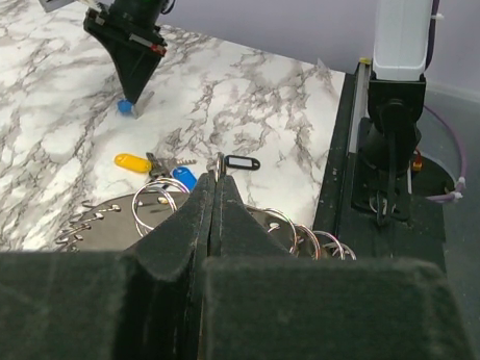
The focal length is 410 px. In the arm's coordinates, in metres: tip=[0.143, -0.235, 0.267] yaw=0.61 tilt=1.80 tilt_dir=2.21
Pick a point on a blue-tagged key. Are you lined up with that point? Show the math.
Blue-tagged key: at (182, 175)
Where the gripper would land if lowered straight down: below the image
Error right in the image ≈ -0.030 m
Error up in the image ≈ 0.260 m
Image right, in the arm's axes = (cos(yaw), sin(yaw)) = (cos(0.61), sin(0.61)) = (0.820, 0.573)
Image up, in the arm's axes = (-sin(yaw), cos(yaw)) = (-0.573, 0.820)
Move = error right · image right + error up · image up = -0.030 · (0.820, 0.573) + 0.260 · (-0.573, 0.820) = (-0.174, 0.196) m
Goal = tip + move = (0.143, -0.235) + (-0.174, 0.196) = (-0.031, -0.039) m
Length of the move = √((-0.174)² + 0.196²) = 0.262 m
Lined up (within 0.02 m)? 0.262 ≥ 0.02, so no
